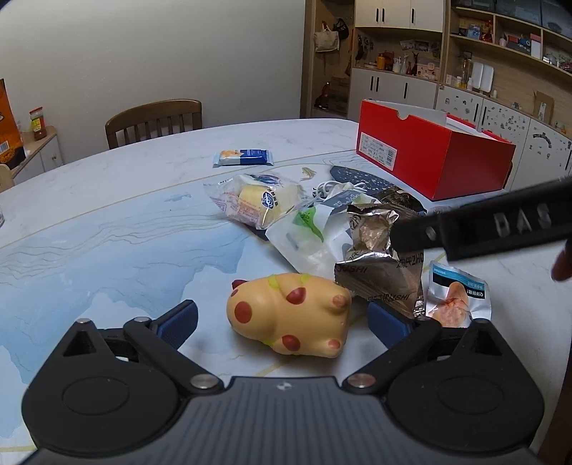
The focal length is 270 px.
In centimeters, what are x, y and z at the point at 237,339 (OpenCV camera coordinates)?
(-3.0, 6.7, 16.6)

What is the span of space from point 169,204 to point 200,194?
43 mm

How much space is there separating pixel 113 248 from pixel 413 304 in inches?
10.79

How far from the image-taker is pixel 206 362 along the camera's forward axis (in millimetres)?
150

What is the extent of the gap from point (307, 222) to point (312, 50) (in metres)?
3.296

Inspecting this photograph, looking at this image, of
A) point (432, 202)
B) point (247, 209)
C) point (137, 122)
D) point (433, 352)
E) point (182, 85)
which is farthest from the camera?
point (182, 85)

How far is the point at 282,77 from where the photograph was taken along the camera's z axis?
125.8 cm

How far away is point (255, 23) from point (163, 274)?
1347 millimetres

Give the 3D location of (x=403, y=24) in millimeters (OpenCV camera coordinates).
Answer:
(1056, -1866, 1597)

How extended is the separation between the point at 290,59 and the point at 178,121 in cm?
69.1

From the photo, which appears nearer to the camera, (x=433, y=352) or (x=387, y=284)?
(x=433, y=352)

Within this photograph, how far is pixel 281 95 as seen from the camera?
4.328 feet

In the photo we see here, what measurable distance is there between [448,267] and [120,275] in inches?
11.24

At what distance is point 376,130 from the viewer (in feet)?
1.381

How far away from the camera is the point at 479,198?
1.244 feet

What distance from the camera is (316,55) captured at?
269.8cm

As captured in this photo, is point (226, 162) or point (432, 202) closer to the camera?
point (432, 202)

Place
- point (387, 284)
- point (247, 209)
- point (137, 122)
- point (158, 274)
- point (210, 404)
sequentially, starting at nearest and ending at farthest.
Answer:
point (210, 404) < point (387, 284) < point (158, 274) < point (247, 209) < point (137, 122)

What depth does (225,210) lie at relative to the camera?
27.3 cm

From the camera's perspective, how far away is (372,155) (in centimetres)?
45.1

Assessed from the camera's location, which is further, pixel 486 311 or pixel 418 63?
pixel 418 63

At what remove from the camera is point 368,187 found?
36.8 centimetres

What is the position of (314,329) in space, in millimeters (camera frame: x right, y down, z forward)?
(16, 46, 130)
